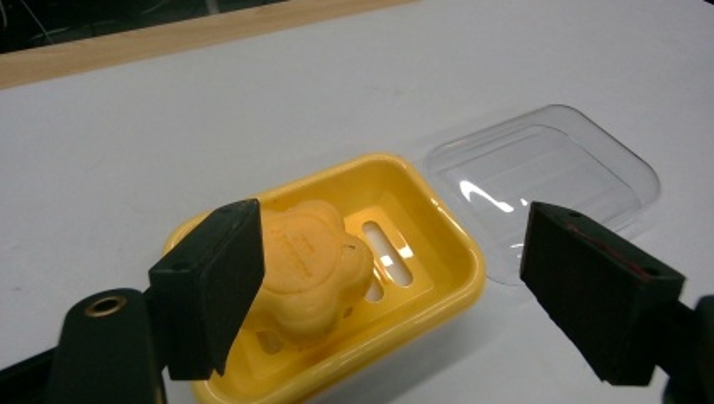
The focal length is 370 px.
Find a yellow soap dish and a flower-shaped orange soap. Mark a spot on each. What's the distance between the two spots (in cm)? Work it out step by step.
Yellow soap dish: pixel (426, 273), depth ≈ 18.6 cm
Flower-shaped orange soap: pixel (319, 258), depth ≈ 14.8 cm
Gap in the image plane ≈ 5.3 cm
Depth gap = 18.6 - 14.8 = 3.8 cm
Distance = √(gap in the image plane² + depth gap²) = √(5.3² + 3.8²) = 6.5 cm
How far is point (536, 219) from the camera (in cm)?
8.9
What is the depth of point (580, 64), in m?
0.327
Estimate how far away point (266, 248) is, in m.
0.150
